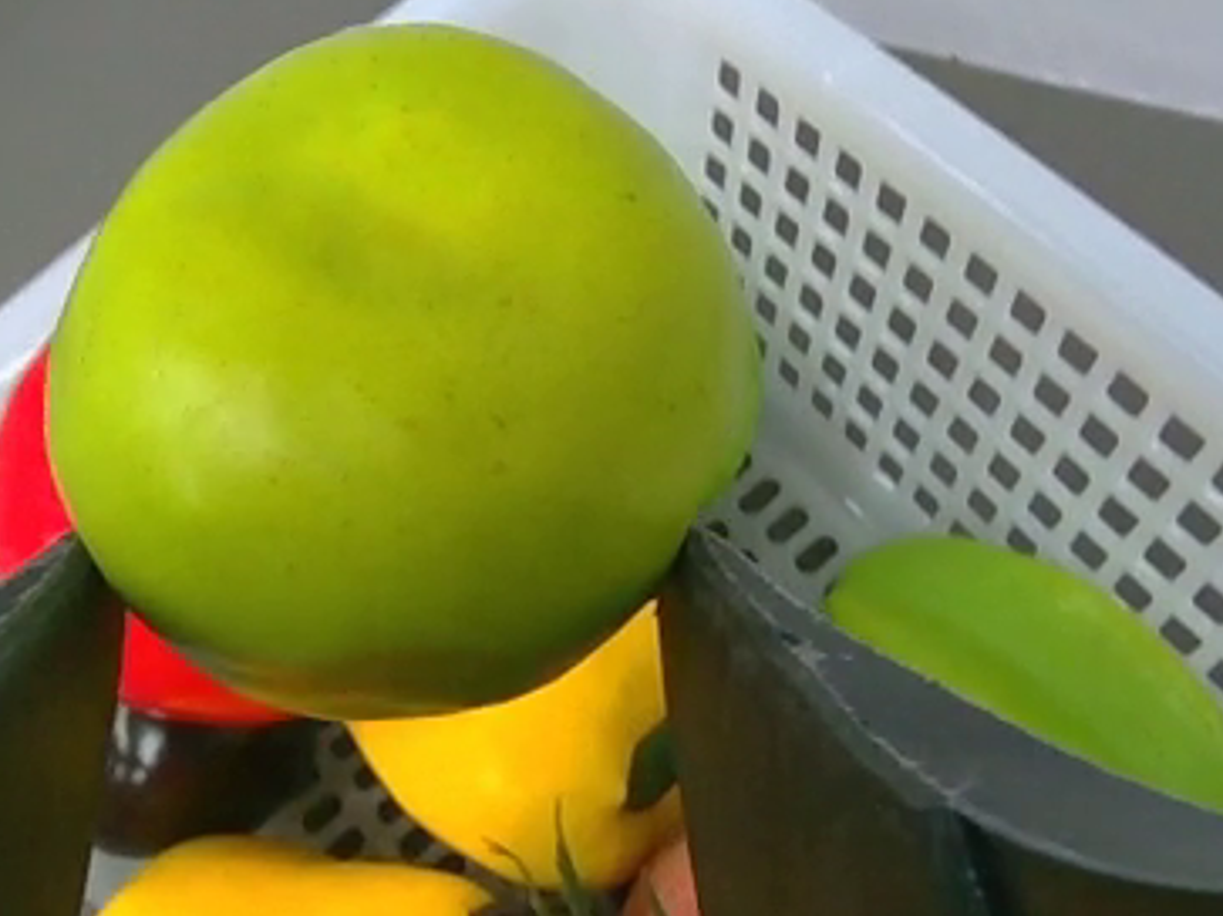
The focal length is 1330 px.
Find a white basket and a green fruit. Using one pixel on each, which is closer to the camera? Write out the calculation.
White basket: at (1100, 284), depth ≈ 20.7 cm
Green fruit: at (392, 304), depth ≈ 11.4 cm
Depths: 11.4 < 20.7
Closer: green fruit
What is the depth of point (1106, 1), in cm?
30.5
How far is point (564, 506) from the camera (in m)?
0.118
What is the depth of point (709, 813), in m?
0.127
